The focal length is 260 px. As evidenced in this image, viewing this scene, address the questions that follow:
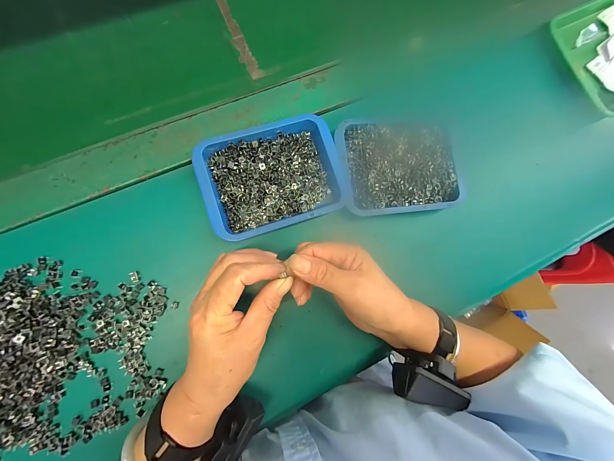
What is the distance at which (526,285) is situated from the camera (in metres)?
0.886

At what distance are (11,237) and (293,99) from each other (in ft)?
1.117

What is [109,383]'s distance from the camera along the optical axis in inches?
10.54

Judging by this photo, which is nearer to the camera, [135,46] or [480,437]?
[480,437]

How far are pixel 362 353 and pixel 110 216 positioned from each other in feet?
1.056

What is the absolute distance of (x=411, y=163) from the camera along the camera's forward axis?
30.5cm

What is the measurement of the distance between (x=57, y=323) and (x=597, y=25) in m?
0.814

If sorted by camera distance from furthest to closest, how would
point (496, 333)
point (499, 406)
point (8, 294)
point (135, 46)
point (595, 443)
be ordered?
point (496, 333) → point (135, 46) → point (8, 294) → point (499, 406) → point (595, 443)

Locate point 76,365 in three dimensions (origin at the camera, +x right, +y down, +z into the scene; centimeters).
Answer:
(-23.1, 13.6, 26.4)

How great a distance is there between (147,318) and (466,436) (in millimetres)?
309

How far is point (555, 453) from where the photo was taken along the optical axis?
185mm

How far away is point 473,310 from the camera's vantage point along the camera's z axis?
0.998 metres

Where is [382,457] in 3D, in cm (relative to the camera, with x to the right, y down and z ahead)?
(5.8, 17.3, 20.1)

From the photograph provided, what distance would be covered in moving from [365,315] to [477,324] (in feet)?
3.150

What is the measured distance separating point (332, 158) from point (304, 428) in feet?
0.938

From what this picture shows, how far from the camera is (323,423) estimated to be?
25.7 cm

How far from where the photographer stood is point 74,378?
0.264m

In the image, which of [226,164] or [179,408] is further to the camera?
[226,164]

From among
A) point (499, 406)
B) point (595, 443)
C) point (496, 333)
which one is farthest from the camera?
point (496, 333)

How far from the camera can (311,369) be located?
30.2 centimetres

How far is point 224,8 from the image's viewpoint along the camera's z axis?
33.5 centimetres

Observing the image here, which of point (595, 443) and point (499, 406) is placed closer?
point (595, 443)

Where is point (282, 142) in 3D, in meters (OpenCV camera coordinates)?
(-0.029, -0.105, 0.313)
